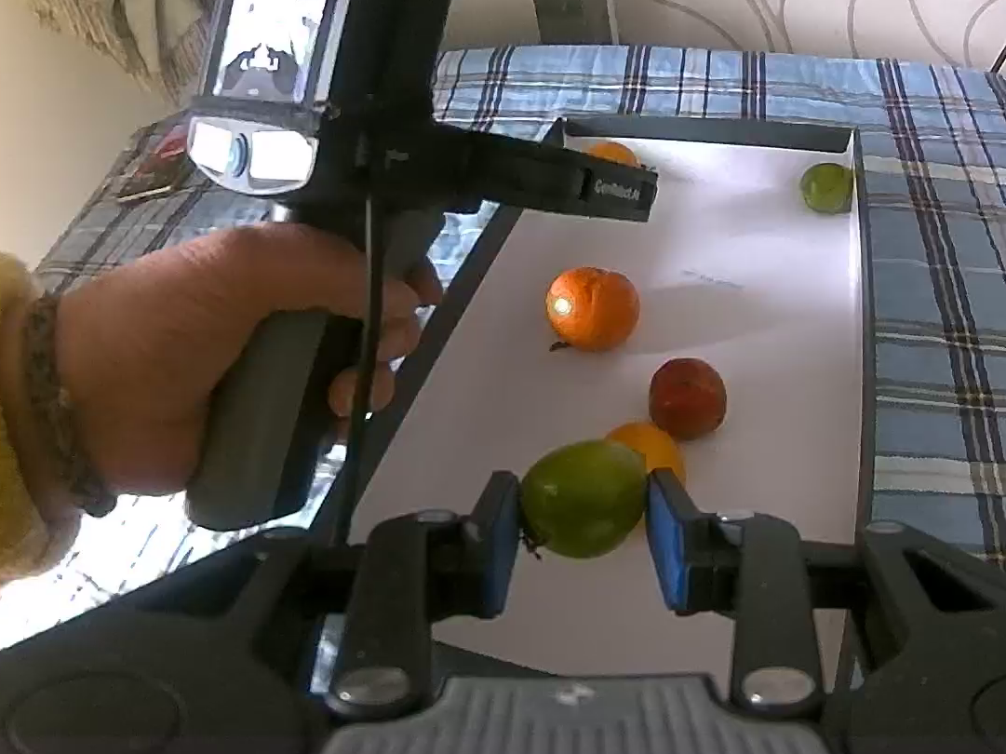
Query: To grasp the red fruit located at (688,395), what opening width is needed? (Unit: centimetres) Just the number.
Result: 2.9
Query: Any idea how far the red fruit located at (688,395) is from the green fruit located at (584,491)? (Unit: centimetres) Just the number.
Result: 12.3
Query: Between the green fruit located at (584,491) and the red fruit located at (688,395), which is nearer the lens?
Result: green fruit
